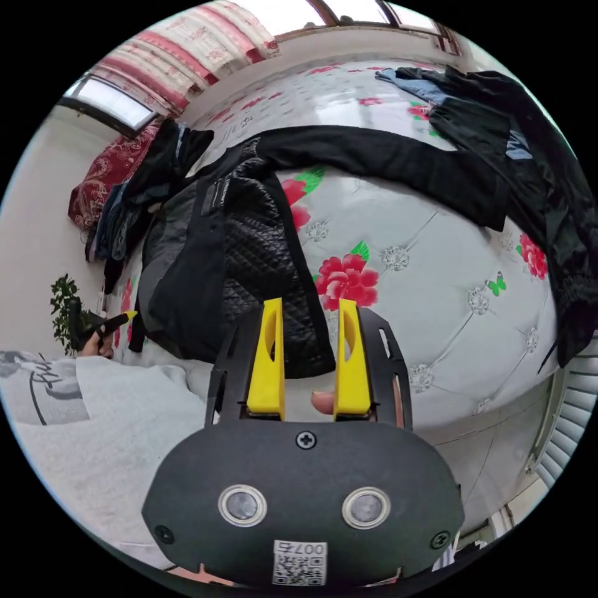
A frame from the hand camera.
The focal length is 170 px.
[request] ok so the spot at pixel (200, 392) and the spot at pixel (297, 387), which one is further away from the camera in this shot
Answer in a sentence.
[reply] The spot at pixel (200, 392) sits farther back.
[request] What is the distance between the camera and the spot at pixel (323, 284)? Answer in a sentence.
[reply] The depth is 228 mm.
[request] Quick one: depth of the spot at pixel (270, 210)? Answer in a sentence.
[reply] It's 258 mm away.
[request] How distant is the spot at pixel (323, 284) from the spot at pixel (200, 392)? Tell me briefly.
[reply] Approximately 284 mm.
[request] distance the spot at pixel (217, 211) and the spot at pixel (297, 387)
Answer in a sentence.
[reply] My estimate is 391 mm.
